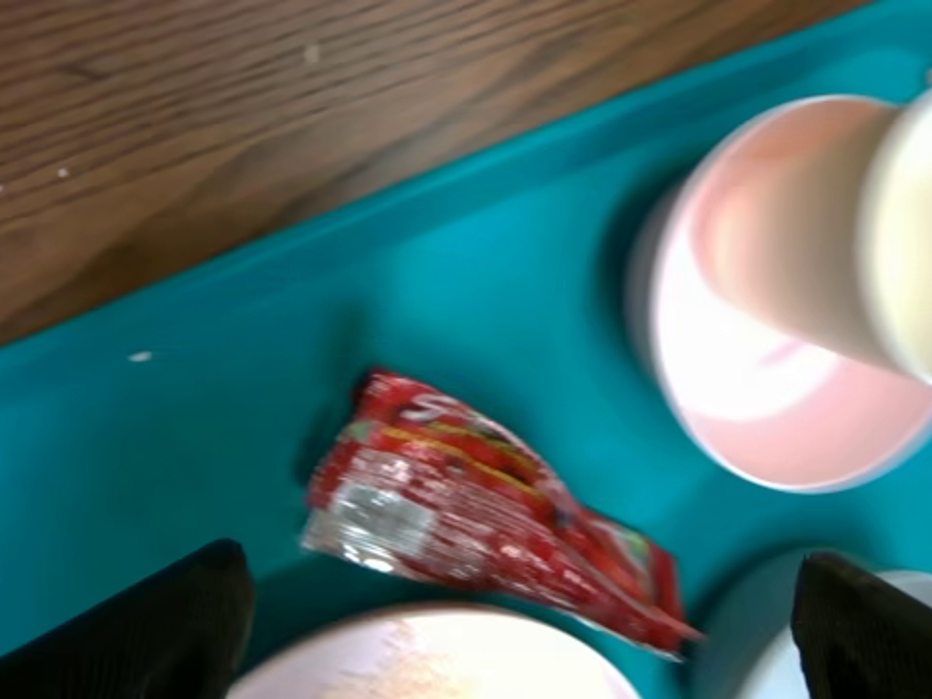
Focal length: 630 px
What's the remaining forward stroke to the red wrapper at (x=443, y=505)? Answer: 8.7 centimetres
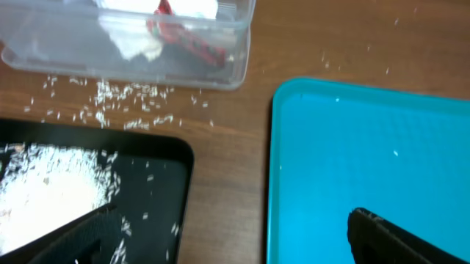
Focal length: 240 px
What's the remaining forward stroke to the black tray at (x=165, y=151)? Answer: 14.9 centimetres
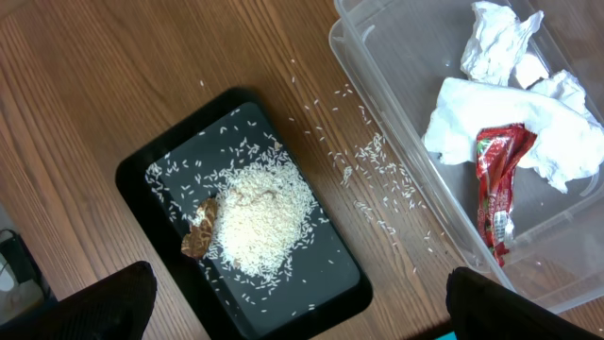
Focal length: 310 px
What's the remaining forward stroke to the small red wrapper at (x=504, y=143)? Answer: 20.7 centimetres
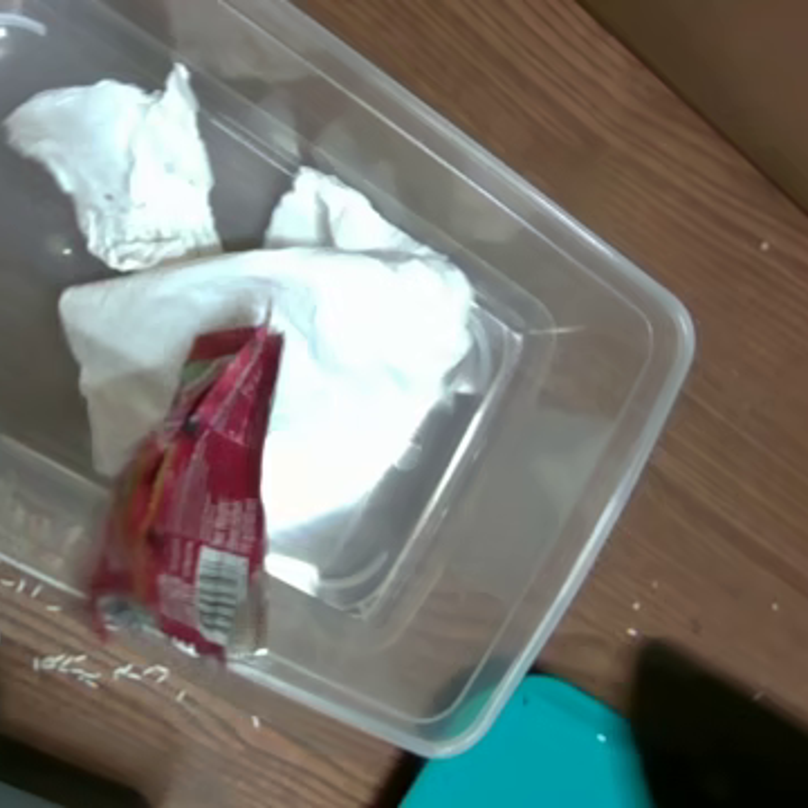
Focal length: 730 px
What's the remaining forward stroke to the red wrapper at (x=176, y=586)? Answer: 7.3 centimetres
